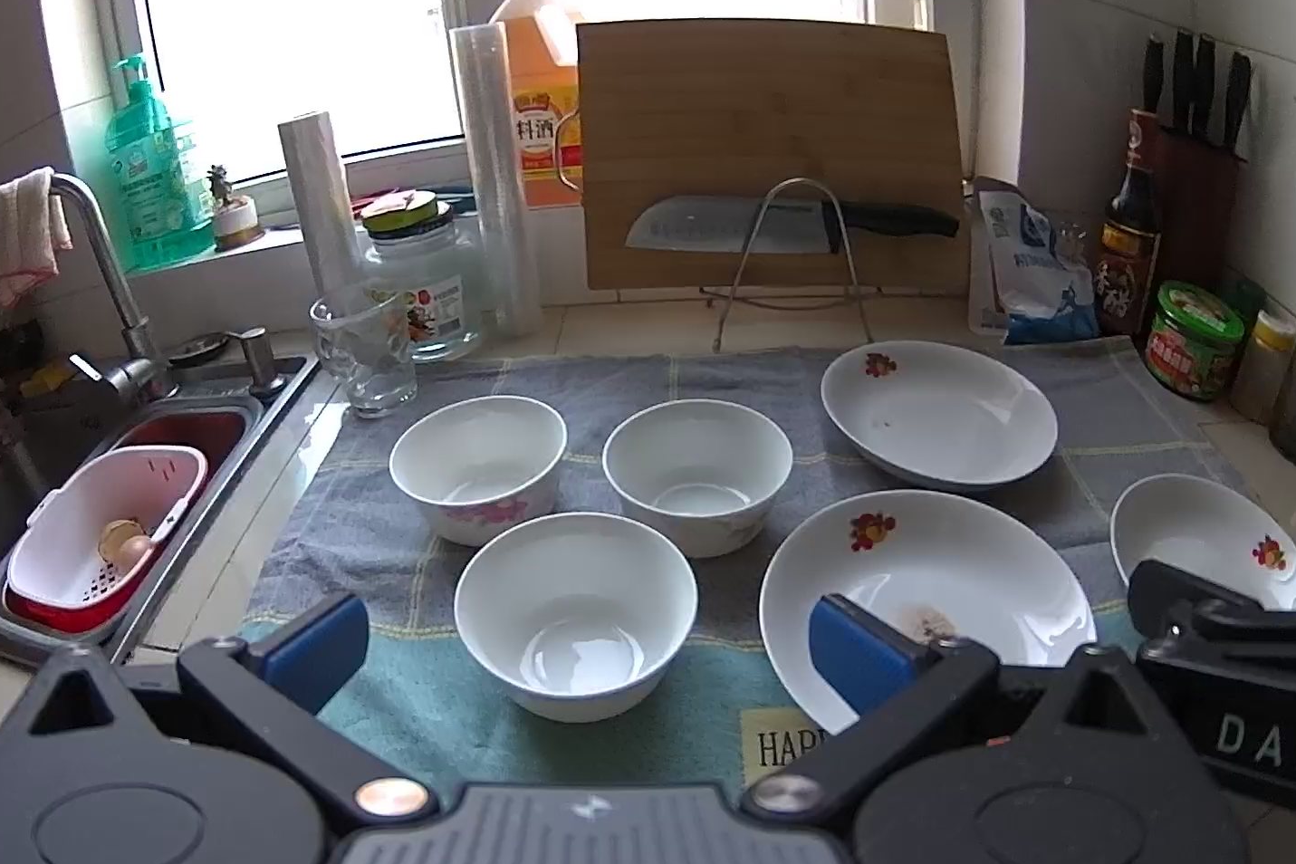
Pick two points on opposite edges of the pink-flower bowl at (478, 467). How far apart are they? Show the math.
Real span: about 10.9 cm
Opposite edges: (412, 500), (566, 425)
Span in the image = sqrt((566 - 412)^2 + (500 - 425)^2) = 171 px
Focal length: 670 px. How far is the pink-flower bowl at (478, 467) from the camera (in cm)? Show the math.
Distance from the camera = focal length * real span / span in the image = 670 * 10.9 / 171 = 42.7 cm
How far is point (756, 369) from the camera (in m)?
0.56
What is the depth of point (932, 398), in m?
0.50
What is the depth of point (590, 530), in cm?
34.6
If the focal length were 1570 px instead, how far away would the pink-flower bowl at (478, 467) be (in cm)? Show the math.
Distance from the camera = focal length * real span / span in the image = 1570 * 10.9 / 171 = 100.1 cm
